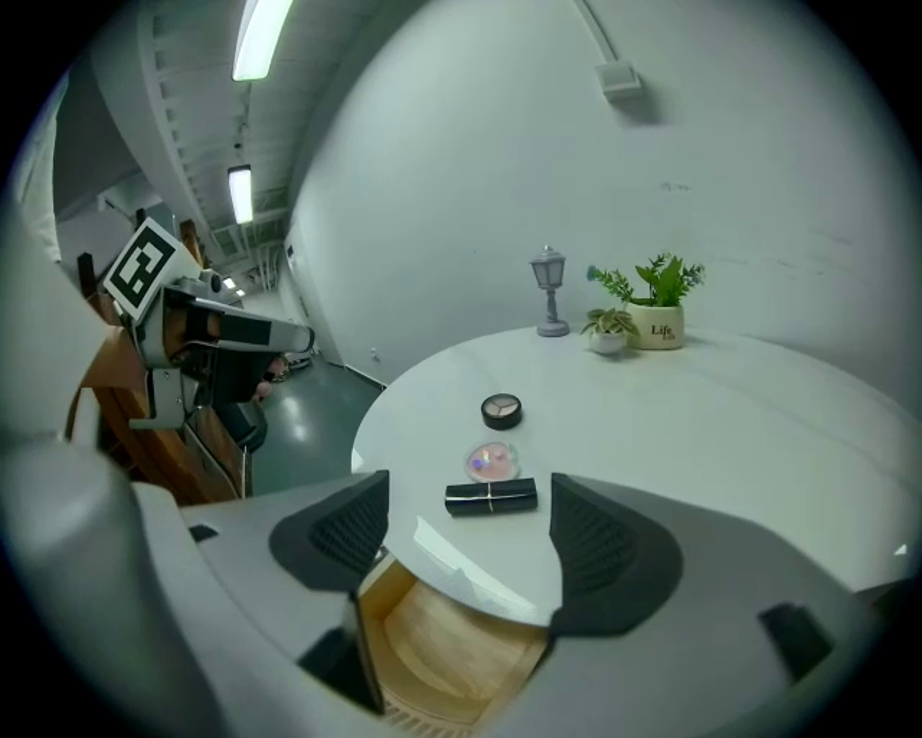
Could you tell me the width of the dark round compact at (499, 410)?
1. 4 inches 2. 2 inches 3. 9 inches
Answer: 2. 2 inches
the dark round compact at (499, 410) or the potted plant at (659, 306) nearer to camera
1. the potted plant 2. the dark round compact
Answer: 2. the dark round compact
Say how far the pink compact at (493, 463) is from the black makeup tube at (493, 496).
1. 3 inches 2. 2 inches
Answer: 2. 2 inches
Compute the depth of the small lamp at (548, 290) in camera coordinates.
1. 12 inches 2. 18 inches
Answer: 2. 18 inches
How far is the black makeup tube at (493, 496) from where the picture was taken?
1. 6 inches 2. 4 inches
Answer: 1. 6 inches
